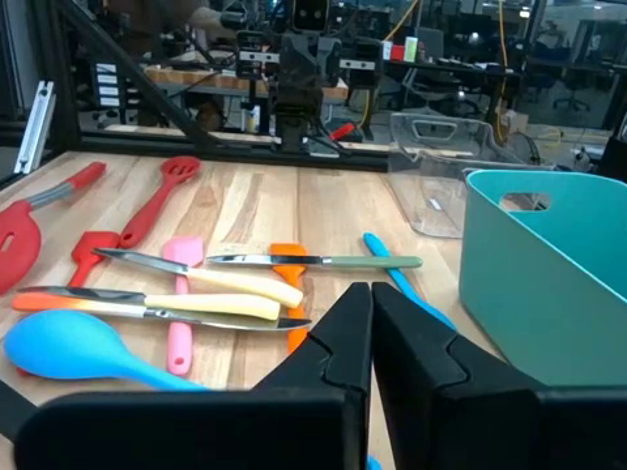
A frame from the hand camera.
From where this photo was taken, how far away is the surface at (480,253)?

0.350 m

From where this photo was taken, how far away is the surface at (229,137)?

0.780 m

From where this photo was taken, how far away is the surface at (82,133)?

0.718 m

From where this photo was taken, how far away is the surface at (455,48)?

3.945 m

